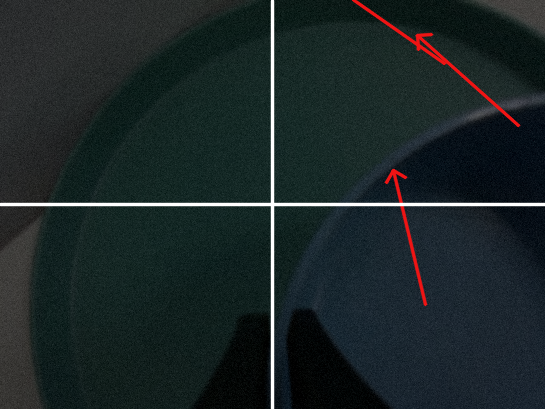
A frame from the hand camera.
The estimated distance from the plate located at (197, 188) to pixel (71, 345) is 0.076 m.
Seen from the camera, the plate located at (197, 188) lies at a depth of 0.213 m.
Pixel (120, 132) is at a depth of 0.221 m.
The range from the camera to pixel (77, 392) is 0.190 m.
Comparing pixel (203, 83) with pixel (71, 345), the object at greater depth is pixel (203, 83).
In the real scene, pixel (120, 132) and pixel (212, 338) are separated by 0.095 m, point to point.
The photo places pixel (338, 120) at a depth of 0.216 m.
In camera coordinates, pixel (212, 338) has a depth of 0.192 m.
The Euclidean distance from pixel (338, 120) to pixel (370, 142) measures 0.017 m.
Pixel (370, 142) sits 0.211 m from the camera.
